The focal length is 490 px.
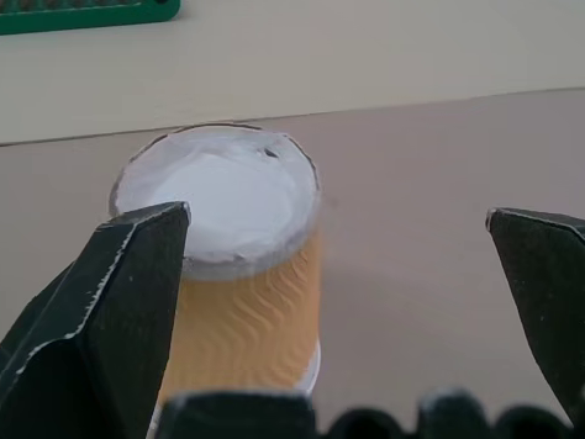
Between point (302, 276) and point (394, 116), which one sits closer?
point (302, 276)

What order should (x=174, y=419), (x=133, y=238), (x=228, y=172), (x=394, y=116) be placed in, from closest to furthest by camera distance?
(x=174, y=419) → (x=133, y=238) → (x=228, y=172) → (x=394, y=116)

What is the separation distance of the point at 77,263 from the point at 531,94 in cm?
34.9

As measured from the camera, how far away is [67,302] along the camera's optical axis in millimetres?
62

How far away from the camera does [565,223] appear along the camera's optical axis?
0.076 metres

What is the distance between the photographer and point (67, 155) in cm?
24.9

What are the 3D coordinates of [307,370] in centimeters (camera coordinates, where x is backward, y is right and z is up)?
(-16.2, 0.5, -4.9)

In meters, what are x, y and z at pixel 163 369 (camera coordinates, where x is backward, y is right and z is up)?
(-0.084, -0.022, -0.025)

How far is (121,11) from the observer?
0.352 meters

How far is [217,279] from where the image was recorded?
0.118 metres

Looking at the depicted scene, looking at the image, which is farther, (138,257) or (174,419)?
(138,257)

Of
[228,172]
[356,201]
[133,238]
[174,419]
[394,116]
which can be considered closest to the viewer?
[174,419]

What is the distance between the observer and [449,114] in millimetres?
308

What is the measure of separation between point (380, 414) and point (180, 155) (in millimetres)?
86

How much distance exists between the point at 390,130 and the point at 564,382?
8.94 inches

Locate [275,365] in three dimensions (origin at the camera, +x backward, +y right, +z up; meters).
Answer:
(-0.145, -0.005, -0.043)

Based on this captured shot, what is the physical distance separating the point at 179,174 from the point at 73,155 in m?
0.155

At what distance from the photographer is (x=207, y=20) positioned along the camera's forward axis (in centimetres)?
37.5

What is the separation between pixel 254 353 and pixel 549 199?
19.3 cm

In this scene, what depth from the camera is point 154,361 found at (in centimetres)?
7.9

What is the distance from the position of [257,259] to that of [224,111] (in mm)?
190

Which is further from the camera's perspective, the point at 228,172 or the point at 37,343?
the point at 228,172

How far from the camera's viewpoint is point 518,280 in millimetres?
92
